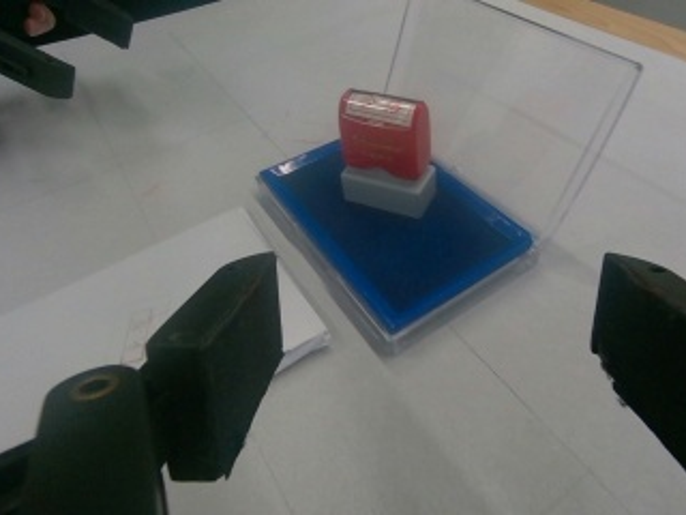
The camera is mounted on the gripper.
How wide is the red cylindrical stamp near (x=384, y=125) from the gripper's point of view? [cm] I'd estimate 4 centimetres.
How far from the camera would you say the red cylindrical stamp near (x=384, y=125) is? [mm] It's 203 millimetres away.
